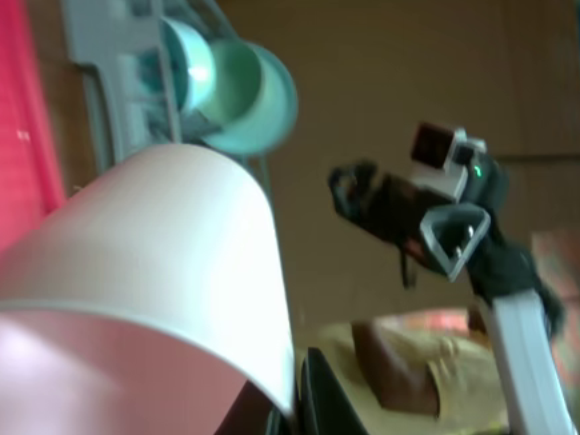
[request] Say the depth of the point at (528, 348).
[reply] 458 millimeters
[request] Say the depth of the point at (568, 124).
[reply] 910 millimeters
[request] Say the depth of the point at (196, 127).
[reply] 623 millimeters
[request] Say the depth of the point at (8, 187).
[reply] 348 millimeters
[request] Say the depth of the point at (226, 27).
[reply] 748 millimeters
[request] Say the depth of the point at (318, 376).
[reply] 76 millimeters
